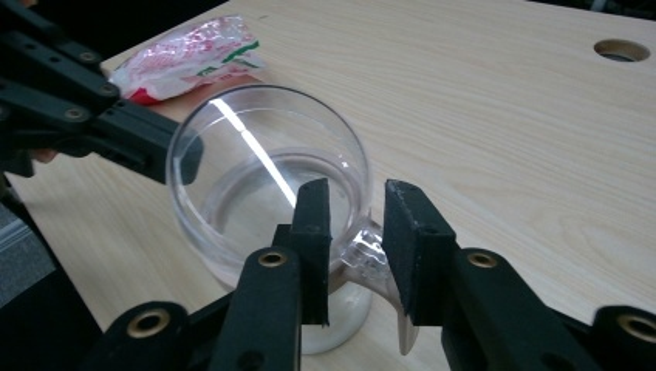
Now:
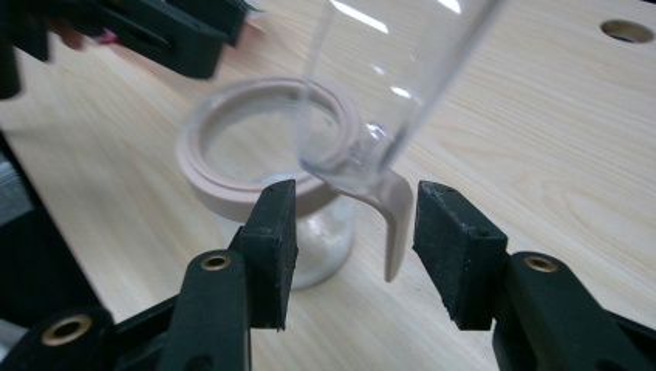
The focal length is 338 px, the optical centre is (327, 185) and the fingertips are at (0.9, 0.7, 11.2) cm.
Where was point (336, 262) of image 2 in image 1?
[356, 324]
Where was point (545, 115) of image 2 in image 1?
[551, 145]
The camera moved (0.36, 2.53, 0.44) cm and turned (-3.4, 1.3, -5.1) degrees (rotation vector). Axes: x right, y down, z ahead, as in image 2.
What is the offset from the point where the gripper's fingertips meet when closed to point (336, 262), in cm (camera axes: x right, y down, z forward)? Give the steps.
In image 1: (356, 324)
Lens distortion: small
Corrected for the turn = (356, 324) rotated by (3.4, -1.3, 5.1) degrees = (336, 303)
Disparity in y = 303 - 262 = 41 px
Pixels from centre = 303 - 185 = 118 px
Depth = (focal length * move down - pixels from centre * move ahead) / disparity = (338 * 2.53 - 118 * 0.44) / 41 = (855.14 - 51.92) / 41 = 803.22 / 41 = 19.6 cm
Right of the camera = (x - centre x) * depth / focal length = (336 - 327) * 19.6 / 338 = 0.5 cm
Down from the camera = (y - centre y) * depth / focal length = (262 - 185) * 19.6 / 338 = 4.5 cm
Offset = (right, down, depth) - fingertips = (0.5, 4.5, 19.6) - (0.9, 0.7, 11.2) = (-0.4, 3.8, 8.4) cm
Between the fingers? no
